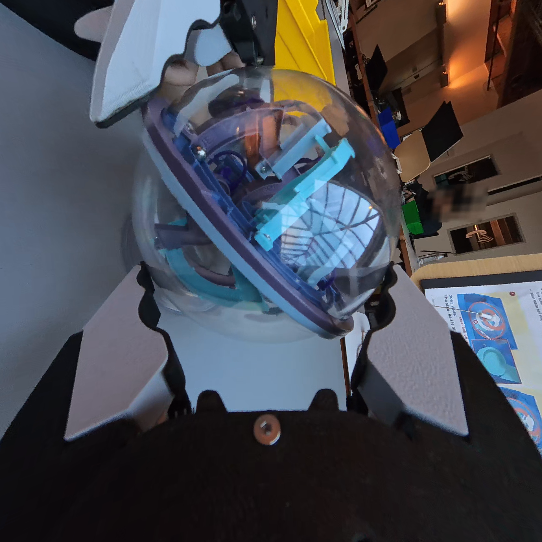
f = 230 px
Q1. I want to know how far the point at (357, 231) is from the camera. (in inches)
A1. 3.7 inches

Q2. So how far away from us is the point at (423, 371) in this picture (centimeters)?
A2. 6.6 centimeters

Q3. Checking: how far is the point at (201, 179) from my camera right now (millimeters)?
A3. 80 millimeters

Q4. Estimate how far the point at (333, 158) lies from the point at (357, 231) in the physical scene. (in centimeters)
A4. 3.1 centimeters

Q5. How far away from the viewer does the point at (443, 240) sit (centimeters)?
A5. 395.4 centimeters

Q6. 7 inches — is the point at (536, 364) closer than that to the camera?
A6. No

